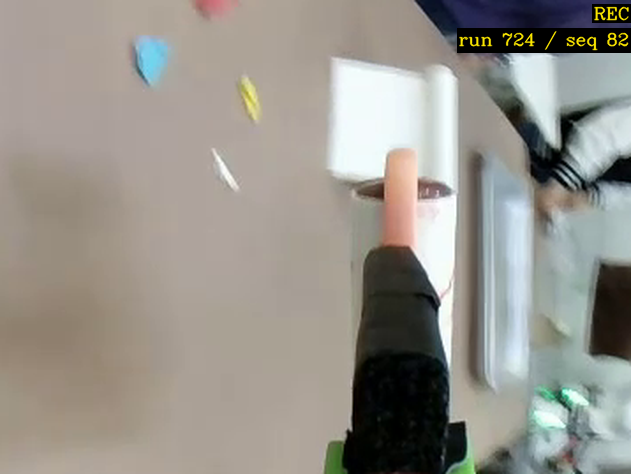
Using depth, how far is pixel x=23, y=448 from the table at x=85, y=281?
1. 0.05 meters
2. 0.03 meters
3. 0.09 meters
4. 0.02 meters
3
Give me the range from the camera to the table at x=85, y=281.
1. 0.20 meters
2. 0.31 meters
2
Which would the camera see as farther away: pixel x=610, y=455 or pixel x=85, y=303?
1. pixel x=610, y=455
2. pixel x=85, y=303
1
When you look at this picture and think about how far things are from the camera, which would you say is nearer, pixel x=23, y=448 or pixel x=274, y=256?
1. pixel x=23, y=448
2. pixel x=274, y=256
1
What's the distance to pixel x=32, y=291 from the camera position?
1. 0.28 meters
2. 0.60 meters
1
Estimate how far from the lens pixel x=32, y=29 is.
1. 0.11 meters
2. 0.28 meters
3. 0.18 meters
2
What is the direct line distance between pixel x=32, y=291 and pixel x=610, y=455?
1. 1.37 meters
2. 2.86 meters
2
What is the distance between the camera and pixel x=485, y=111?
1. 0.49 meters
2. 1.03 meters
2
